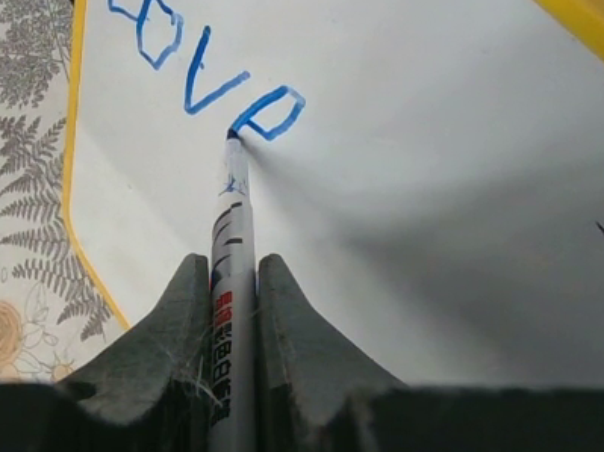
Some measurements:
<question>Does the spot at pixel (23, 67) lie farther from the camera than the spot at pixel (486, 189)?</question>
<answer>yes</answer>
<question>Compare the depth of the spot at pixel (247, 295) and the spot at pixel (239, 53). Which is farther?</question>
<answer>the spot at pixel (239, 53)</answer>
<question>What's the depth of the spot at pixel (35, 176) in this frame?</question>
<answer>394mm</answer>
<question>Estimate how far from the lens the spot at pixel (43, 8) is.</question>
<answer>407mm</answer>
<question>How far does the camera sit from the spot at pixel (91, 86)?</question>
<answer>250mm</answer>
